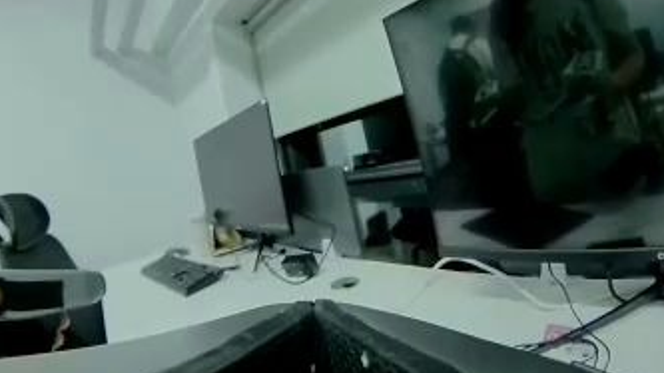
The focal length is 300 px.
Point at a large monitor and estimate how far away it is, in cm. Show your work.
Location: (240, 172)
Endpoints: (229, 120), (251, 231)
Size in pixels = sqrt((251 - 229)**2 + (231 - 120)**2) = 113 px
Real size ~ 35.7 cm
Depth = focal length * real size / size in pixels = 300 * 35.7 / 113 = 94.8 cm
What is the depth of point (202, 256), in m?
1.105
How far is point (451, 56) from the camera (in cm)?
34.6
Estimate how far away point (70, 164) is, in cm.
149.8
